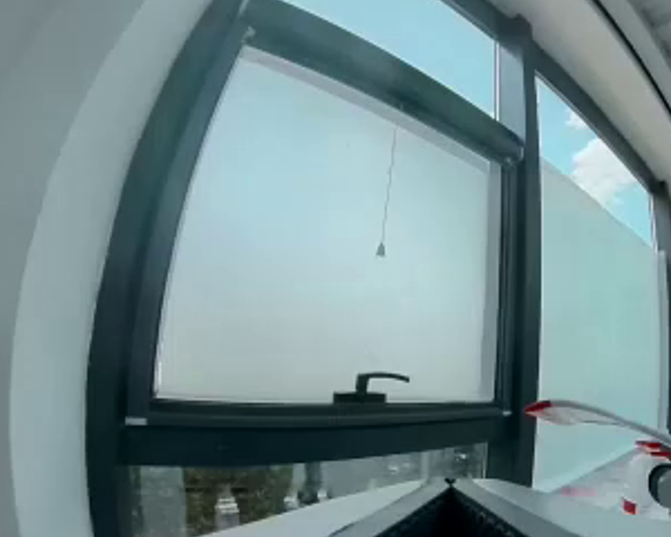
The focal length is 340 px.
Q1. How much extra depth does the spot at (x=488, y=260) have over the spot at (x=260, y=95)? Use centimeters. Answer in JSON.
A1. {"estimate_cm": 15.9}

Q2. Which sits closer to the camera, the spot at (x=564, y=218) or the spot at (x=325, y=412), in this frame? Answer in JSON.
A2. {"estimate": "spot at (x=325, y=412)"}

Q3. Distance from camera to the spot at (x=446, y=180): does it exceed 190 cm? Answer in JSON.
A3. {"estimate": false}

